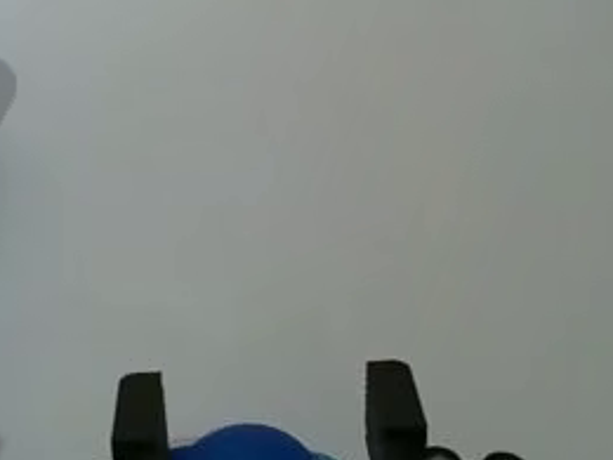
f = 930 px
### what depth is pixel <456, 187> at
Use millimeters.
approx. 242mm

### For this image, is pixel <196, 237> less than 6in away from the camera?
no

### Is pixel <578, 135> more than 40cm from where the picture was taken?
no

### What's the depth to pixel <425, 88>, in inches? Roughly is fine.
approx. 10in

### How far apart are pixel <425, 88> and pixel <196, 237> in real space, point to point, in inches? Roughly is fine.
approx. 3in

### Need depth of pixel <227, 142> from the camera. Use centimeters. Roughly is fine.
approx. 24cm

